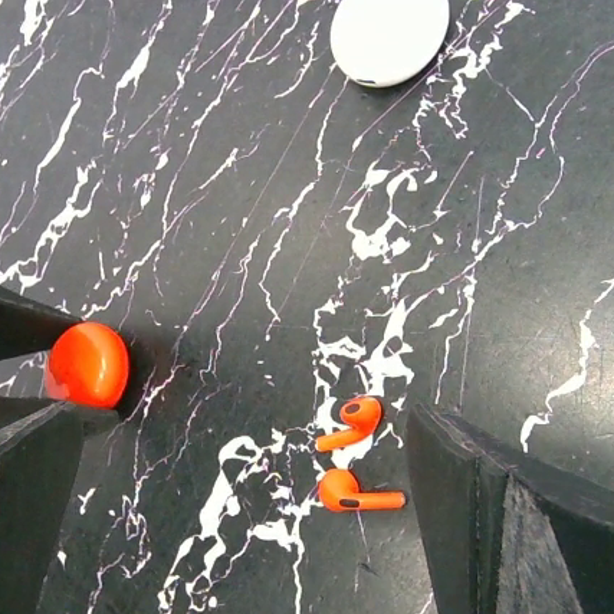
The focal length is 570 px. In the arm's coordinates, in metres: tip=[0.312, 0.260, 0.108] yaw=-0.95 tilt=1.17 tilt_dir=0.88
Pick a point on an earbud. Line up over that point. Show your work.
Earbud: pixel (340, 493)
Spot straight below the gripper: (357, 432)
Offset right in the picture ≈ -0.007 m
Offset up in the picture ≈ -0.023 m
Picture right, in the arm's axes = (cos(yaw), sin(yaw)) = (cos(-0.95), sin(-0.95)) = (0.582, -0.813)
Picture up, in the arm's axes = (-sin(yaw), cos(yaw)) = (0.813, 0.582)
Move = offset right × picture right + offset up × picture up = -0.007 × (0.582, -0.813) + (-0.023) × (0.813, 0.582) = (-0.023, -0.008) m
New position = tip + move = (0.312, 0.260) + (-0.023, -0.008) = (0.289, 0.252) m
Length of the move = √((-0.023)² + (-0.008)²) = 0.024 m
Lined up to begin with (within 0.02 m)? 0.024 ≥ 0.02, so no
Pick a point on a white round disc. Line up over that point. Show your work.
White round disc: pixel (384, 40)
Spot straight below the gripper: (357, 432)
Offset right in the picture ≈ 0.024 m
Offset up in the picture ≈ 0.159 m
Picture right, in the arm's axes = (cos(yaw), sin(yaw)) = (cos(-0.95), sin(-0.95)) = (0.582, -0.813)
Picture up, in the arm's axes = (-sin(yaw), cos(yaw)) = (0.813, 0.582)
Move = offset right × picture right + offset up × picture up = 0.024 × (0.582, -0.813) + 0.159 × (0.813, 0.582) = (0.143, 0.073) m
New position = tip + move = (0.312, 0.260) + (0.143, 0.073) = (0.455, 0.333) m
Length of the move = √(0.143² + 0.073²) = 0.161 m
Lined up to begin with (within 0.02 m)? 0.161 ≥ 0.02, so no
